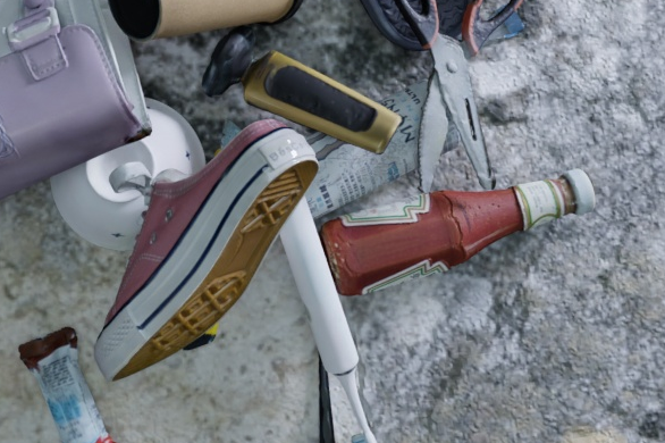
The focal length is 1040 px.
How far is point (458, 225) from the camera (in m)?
0.749
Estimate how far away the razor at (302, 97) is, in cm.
75.6
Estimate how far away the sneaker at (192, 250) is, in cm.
71.1
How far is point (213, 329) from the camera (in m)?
0.778
